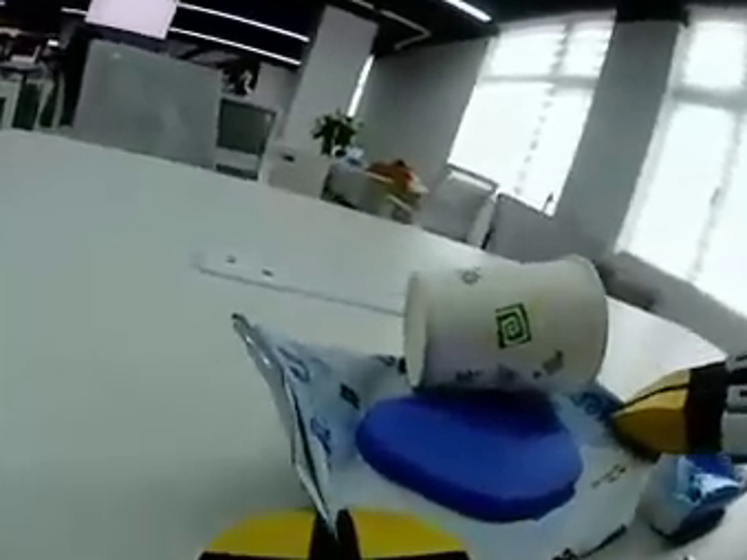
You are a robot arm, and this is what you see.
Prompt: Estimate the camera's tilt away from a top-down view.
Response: 75 degrees

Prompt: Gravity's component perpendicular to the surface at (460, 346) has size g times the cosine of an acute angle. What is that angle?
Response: 77 degrees

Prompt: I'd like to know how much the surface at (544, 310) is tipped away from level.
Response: 57 degrees

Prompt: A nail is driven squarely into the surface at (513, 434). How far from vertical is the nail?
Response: 6 degrees

